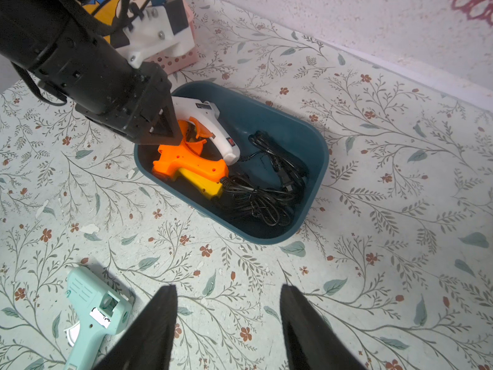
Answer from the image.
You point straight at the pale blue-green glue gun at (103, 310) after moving 156 mm to the left and 162 mm down.
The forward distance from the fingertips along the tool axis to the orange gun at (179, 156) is 224 mm.
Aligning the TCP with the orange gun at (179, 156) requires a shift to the left.
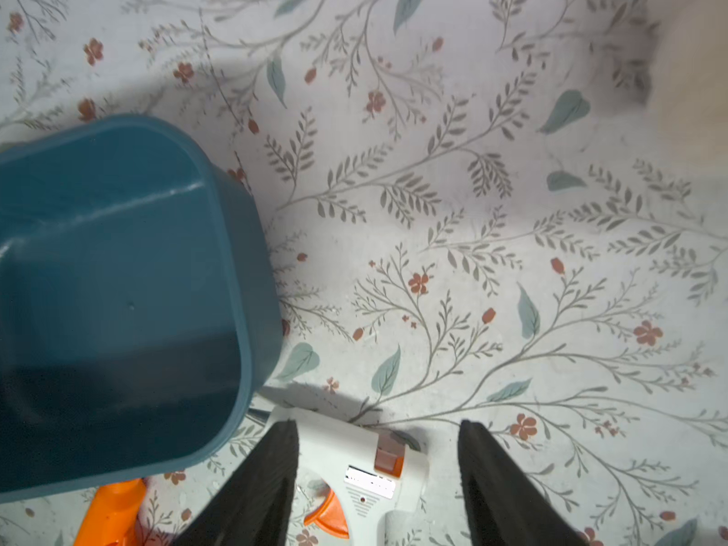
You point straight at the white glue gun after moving 3 mm to the left and 95 mm down.
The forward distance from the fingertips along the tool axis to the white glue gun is 50 mm.
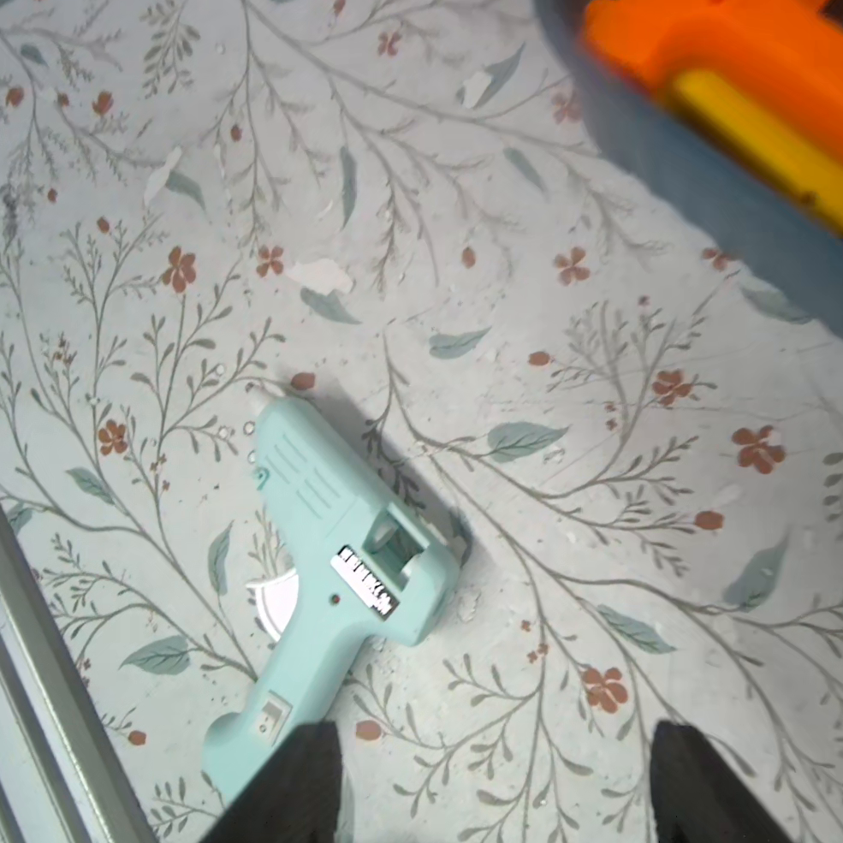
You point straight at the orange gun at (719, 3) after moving 67 mm to the right and 119 mm up.
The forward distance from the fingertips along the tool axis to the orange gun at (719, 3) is 147 mm.
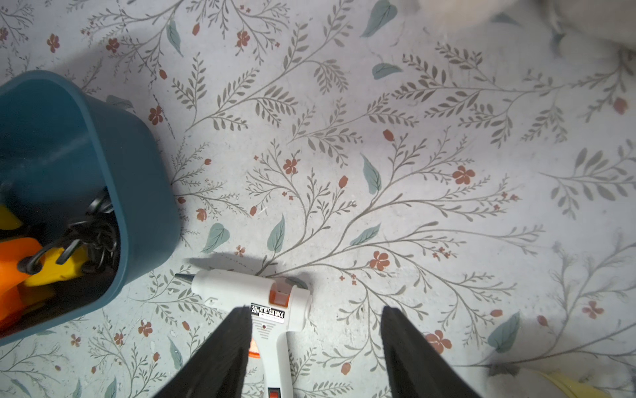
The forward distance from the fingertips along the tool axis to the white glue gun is 72 mm.
